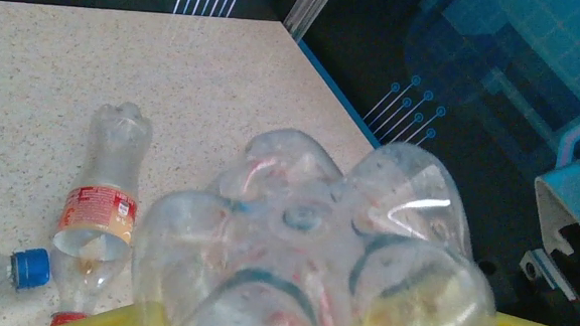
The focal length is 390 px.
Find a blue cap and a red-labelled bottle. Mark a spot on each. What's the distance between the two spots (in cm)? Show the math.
Blue cap: pixel (29, 268), depth ≈ 30.5 cm
Red-labelled bottle: pixel (99, 218), depth ≈ 33.4 cm
Gap in the image plane ≈ 5.4 cm
Depth gap = 33.4 − 30.5 = 2.9 cm
Straight-line distance = √(gap in the image plane² + depth gap²) = √(5.4² + 2.9²) = 6.1 cm
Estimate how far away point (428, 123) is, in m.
0.71
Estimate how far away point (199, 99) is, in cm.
57.0
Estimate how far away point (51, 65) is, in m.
0.47
